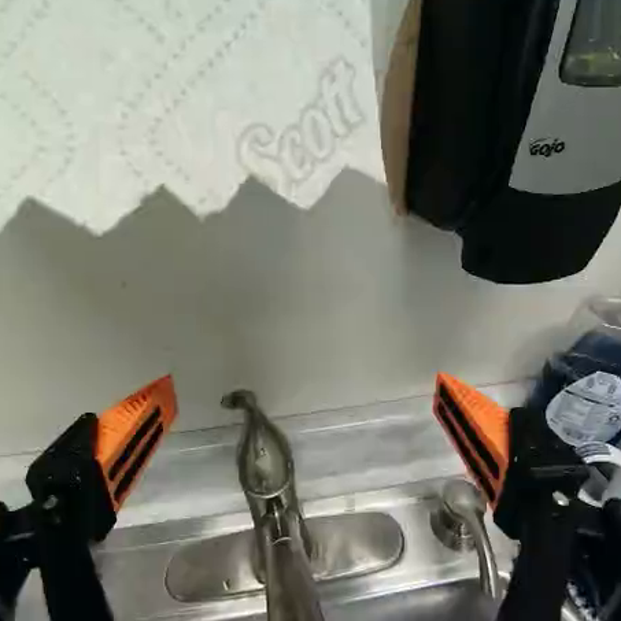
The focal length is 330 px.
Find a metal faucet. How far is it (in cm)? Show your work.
Location: (266, 470)
Edges: (251, 511), (298, 502)
Size in the image = sqrt((298 - 251)^2 + (511 - 502)^2) = 48 px
Physical size: about 4.2 cm
Depth = focal length * physical size / size in the image = 330 * 4.2 / 48 = 28.9 cm
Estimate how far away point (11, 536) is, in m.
0.102
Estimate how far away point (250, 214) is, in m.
0.273
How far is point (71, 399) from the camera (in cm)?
35.5
